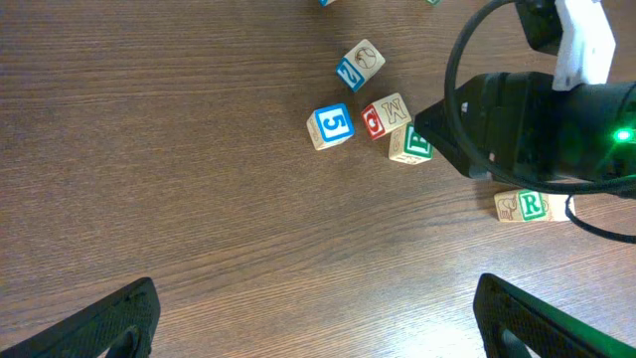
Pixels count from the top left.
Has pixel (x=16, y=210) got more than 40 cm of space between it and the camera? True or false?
false

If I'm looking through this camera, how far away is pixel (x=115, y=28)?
Approximately 27.6 cm.

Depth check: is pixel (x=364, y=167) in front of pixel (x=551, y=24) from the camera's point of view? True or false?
false

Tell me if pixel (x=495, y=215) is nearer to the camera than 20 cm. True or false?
false

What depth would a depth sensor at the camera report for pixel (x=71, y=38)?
That's 26.6 cm.

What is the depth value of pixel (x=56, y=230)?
Approximately 24.5 cm.

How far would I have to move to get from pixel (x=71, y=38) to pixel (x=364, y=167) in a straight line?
About 27.7 cm apart.

